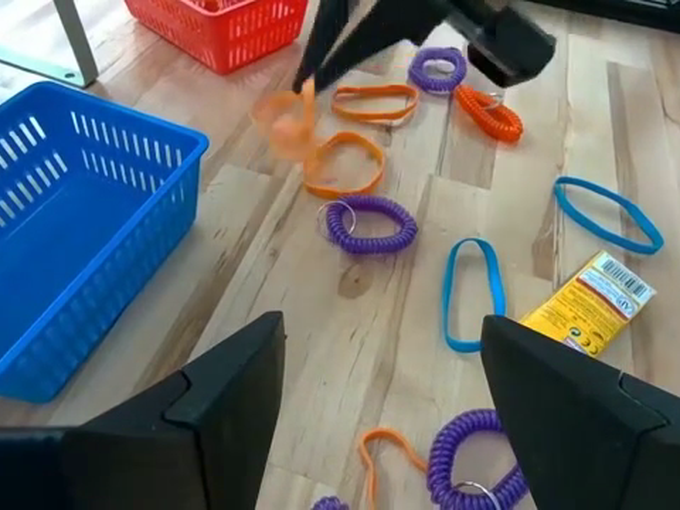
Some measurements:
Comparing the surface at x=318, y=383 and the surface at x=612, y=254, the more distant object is the surface at x=612, y=254.
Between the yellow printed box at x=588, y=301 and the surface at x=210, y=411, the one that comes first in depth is the surface at x=210, y=411.
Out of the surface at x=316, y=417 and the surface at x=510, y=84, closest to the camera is the surface at x=316, y=417.
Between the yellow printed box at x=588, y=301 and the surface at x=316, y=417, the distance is 158 mm.
